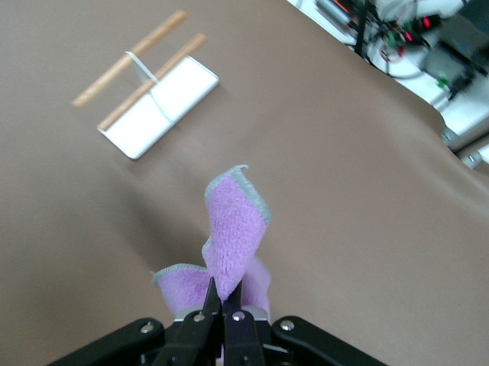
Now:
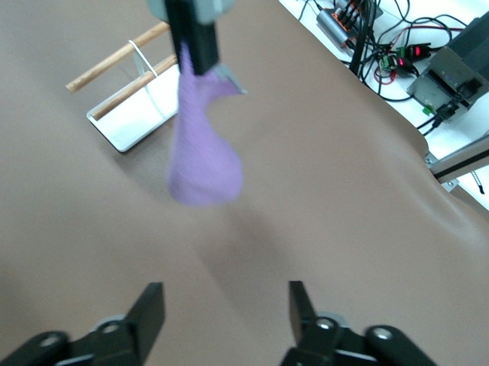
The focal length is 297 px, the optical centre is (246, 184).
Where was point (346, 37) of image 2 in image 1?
[348, 19]
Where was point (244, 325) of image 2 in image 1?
hidden
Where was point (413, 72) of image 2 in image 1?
[423, 45]
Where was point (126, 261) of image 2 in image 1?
[146, 265]
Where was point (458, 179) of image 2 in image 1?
[480, 151]
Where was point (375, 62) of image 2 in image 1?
[380, 40]
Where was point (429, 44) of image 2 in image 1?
[440, 14]
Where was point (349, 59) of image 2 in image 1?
[353, 42]
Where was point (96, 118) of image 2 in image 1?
[105, 129]
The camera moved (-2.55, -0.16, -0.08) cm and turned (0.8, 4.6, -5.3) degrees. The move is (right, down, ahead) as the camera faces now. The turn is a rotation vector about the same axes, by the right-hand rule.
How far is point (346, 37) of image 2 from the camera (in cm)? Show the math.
In image 1: (348, 19)
Lens distortion: small
Corrected for the turn = (348, 19) rotated by (-0.8, -4.6, 5.3) degrees = (335, 37)
Disparity in x = 335 - 346 = -11 px
Pixels from centre = 335 - 246 = 89 px
Depth = (focal length * move right - pixels from centre * move ahead) / disparity = (297 * (-2.55) - 89 * (-0.08)) / (-11) = (-757.35 - (-7.12)) / (-11) = -750.23 / (-11) = 68.2 cm
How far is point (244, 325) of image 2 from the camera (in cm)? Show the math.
In image 1: hidden, so can't triangulate
Depth by eye ~ 47.7 cm
